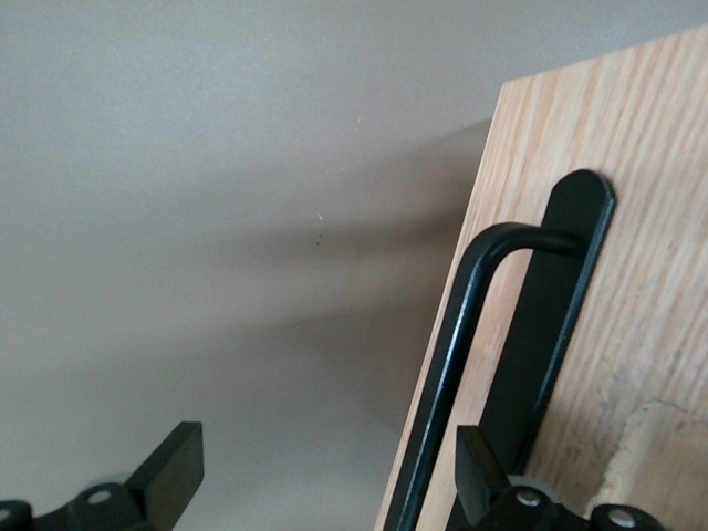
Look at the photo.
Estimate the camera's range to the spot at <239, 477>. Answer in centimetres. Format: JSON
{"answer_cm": 43.1}
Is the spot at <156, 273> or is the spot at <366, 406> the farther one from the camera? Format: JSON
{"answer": "spot at <366, 406>"}
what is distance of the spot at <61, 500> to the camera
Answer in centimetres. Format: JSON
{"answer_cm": 40.2}
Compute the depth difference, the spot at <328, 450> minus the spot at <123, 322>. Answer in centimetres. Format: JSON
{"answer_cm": 7.3}
